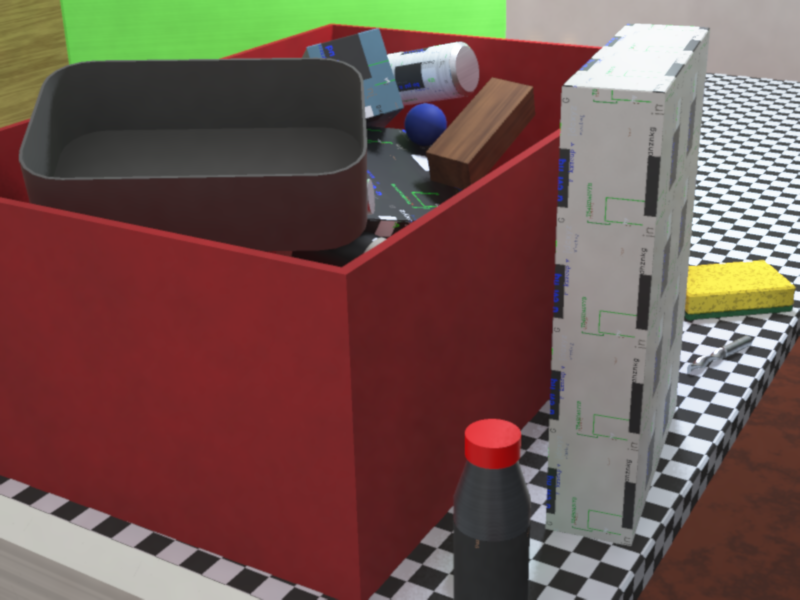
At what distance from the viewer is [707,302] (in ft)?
3.40

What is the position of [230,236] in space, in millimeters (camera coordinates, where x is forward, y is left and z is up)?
(795, 120, 45)

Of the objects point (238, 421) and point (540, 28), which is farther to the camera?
point (540, 28)

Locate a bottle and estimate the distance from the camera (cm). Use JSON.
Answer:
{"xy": [491, 516], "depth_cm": 60.2}

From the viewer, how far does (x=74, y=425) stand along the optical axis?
76.0 cm

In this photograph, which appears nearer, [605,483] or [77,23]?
[605,483]

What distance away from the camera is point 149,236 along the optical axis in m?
0.66

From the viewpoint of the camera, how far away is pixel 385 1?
134.6cm

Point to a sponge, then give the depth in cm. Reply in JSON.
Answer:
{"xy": [736, 290], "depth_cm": 103.7}

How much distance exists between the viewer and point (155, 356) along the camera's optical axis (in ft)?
2.27

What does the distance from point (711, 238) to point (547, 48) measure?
0.941 ft

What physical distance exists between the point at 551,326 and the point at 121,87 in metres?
0.39

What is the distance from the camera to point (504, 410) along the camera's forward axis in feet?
2.72

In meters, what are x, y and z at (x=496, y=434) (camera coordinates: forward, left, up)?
(0.603, -0.052, -0.072)

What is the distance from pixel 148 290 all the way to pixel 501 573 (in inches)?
10.44

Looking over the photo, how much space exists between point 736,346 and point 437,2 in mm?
605

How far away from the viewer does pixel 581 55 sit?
111.0 cm

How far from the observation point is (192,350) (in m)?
0.67

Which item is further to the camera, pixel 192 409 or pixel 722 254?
pixel 722 254
